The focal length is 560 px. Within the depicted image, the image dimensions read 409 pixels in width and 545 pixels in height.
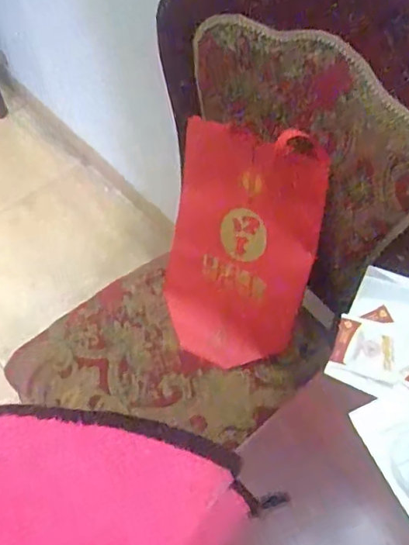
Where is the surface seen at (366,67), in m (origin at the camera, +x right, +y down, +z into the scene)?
(0.204, -0.257, 0.695)

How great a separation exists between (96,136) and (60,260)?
475mm

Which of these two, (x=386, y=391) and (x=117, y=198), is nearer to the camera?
(x=386, y=391)

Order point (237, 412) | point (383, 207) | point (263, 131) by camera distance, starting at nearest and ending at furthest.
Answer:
point (383, 207)
point (263, 131)
point (237, 412)

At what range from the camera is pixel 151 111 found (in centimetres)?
193.9

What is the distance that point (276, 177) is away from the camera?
2.802 ft

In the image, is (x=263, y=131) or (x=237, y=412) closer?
(x=263, y=131)

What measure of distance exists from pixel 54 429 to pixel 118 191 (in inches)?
73.21

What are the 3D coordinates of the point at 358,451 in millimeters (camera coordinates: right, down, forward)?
(165, 192, 591)

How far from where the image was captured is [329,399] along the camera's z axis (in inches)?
24.48

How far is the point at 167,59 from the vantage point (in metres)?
0.894

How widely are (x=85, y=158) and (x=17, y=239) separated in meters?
0.387

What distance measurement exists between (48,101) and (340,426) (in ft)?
5.829

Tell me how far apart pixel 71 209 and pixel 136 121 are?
39.5 cm

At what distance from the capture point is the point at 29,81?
1.996m

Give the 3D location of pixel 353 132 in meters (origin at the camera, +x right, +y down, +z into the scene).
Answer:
(0.197, -0.185, 0.733)

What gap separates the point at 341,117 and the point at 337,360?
0.326m

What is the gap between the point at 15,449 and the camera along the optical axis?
0.212 metres

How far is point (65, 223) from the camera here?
2024 millimetres

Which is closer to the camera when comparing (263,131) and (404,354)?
(404,354)

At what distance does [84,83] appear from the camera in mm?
1915

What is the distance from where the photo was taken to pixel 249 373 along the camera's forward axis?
0.939 metres

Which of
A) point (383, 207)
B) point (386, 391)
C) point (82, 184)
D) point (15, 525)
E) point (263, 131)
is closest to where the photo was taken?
point (15, 525)
